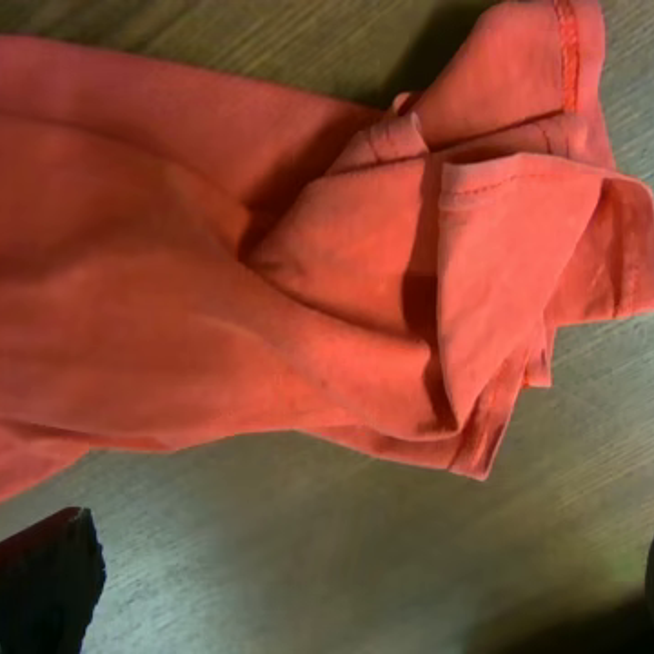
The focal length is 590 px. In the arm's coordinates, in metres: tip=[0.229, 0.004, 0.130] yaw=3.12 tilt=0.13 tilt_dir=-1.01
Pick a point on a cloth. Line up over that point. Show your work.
Cloth: pixel (148, 255)
Where the gripper would land: (401, 310)
Offset right in the picture ≈ -0.093 m
Offset up in the picture ≈ 0.018 m
Picture right, in the arm's axes = (cos(yaw), sin(yaw)) = (cos(3.12), sin(3.12)) = (-1.000, 0.022)
Picture up, in the arm's axes = (-sin(yaw), cos(yaw)) = (-0.022, -1.000)
Move = offset right × picture right + offset up × picture up = -0.093 × (-1.000, 0.022) + 0.018 × (-0.022, -1.000) = (0.093, -0.020) m
New position = tip + move = (0.229, 0.004) + (0.093, -0.020) = (0.322, -0.016) m
Distance to move = √(0.093² + (-0.020)²) = 0.095 m
Already lined up (within 0.02 m)? 0.095 ≥ 0.02, so no
